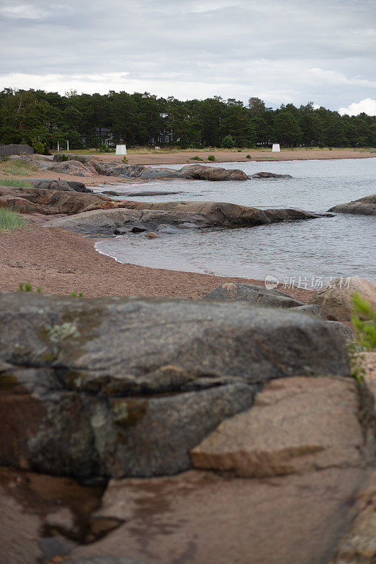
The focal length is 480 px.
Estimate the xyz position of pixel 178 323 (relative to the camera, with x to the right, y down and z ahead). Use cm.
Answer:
(-6, 25, 293)

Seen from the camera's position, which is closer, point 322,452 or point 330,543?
point 330,543

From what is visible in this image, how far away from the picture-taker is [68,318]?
2963 mm

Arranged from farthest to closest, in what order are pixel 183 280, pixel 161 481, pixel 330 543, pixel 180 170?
pixel 180 170
pixel 183 280
pixel 161 481
pixel 330 543

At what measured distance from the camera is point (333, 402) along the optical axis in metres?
2.76

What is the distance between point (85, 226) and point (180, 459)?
15.8 meters

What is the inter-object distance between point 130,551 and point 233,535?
1.58 ft

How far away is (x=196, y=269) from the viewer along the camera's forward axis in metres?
12.0

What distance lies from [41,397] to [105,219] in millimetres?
16285

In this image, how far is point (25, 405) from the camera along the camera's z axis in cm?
267

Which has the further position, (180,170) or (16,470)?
(180,170)

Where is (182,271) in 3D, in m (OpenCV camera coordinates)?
(-0.13, -0.24, 11.45)

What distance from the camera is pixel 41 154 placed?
53.1 meters

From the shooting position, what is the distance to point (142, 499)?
244 cm

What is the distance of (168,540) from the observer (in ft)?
7.36

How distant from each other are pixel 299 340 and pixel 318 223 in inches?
735

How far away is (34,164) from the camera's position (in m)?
39.3

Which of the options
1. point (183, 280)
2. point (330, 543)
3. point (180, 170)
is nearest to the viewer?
point (330, 543)

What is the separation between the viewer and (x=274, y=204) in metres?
26.5

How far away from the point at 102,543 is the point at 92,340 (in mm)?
1058

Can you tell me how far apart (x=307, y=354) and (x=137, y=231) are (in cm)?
1571

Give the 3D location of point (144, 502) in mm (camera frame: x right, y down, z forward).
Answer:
(-220, 1107, 2422)
